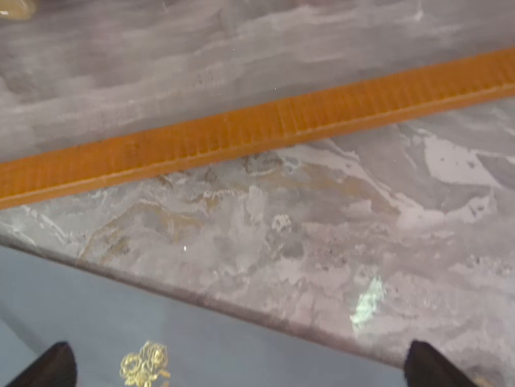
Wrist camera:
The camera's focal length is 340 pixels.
Which side of the fingers is the grey envelope at (x=117, y=306) on, and how far over?
1: 58 millimetres right 2: 58 millimetres left
2: 58 millimetres left
Along the gripper's axis, how far is the grey envelope at (x=117, y=306) ahead of the jaws?
1: 13 millimetres 2: 56 millimetres 3: 27 millimetres 4: 6 millimetres
2: 56 millimetres
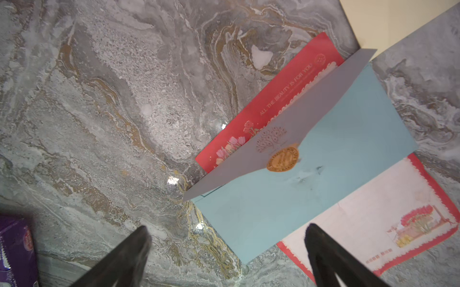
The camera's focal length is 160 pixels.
Which side of the fingers is the envelope at (x=311, y=179) on, and how far over?
1: 91 millimetres right 2: 91 millimetres left
1: 91 millimetres right
Along the gripper's axis, how far is the envelope at (x=311, y=179) ahead of the jaws?
1: 77 millimetres 2: 55 millimetres
1: 77 millimetres
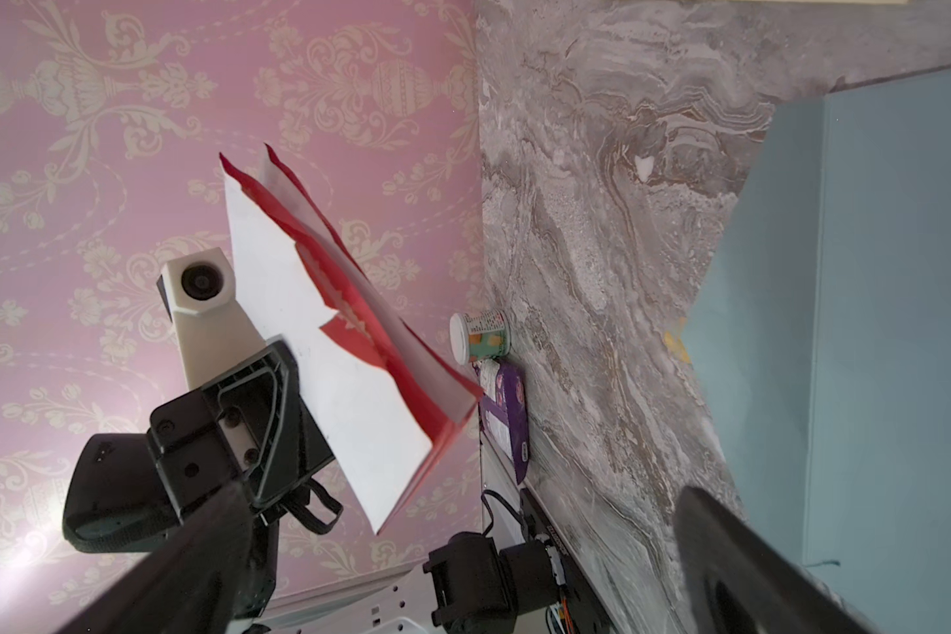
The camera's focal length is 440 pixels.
Which side of the fingers is the paper at (x=346, y=388) on, and how far over?
1: 39 millimetres right 2: 39 millimetres left
2: 39 millimetres left
Along the gripper's axis, how far is the paper at (x=346, y=388) ahead of the jaws?
1: 55 millimetres 2: 81 millimetres
1: 55 millimetres
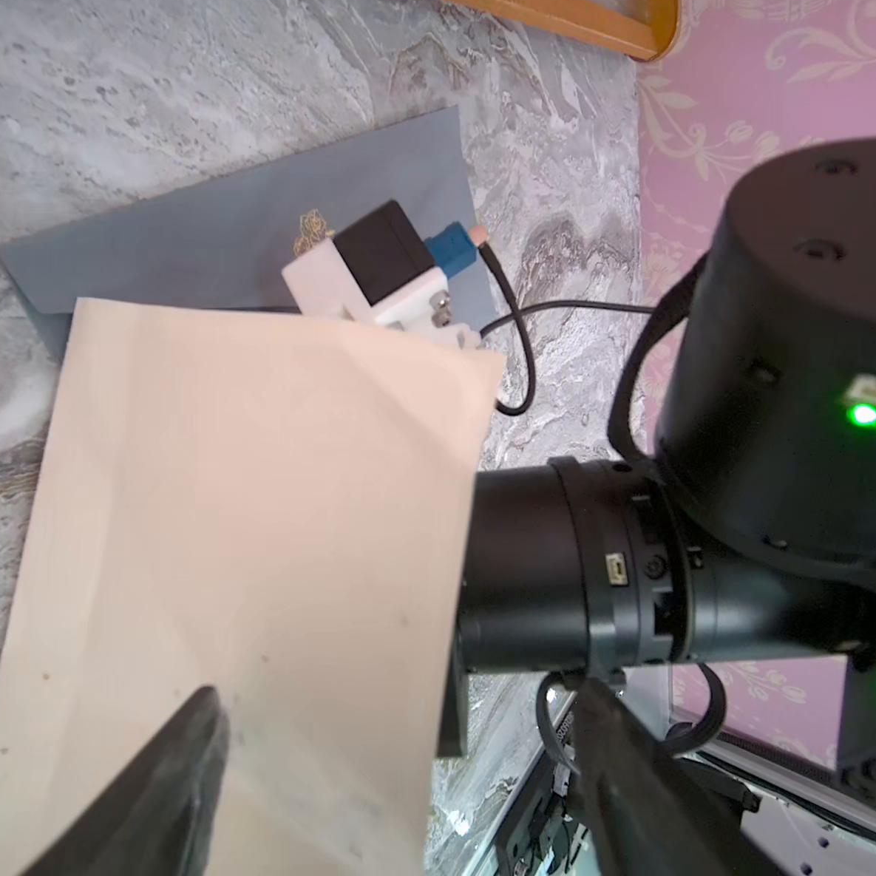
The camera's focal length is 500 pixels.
Which side of the fingers is the grey-blue envelope on, and how far over?
1: 71 millimetres left 2: 71 millimetres right
1: 71 millimetres left
Along the gripper's axis, how far is the grey-blue envelope ahead of the jaws?
1: 120 millimetres 2: 63 millimetres
1: 120 millimetres
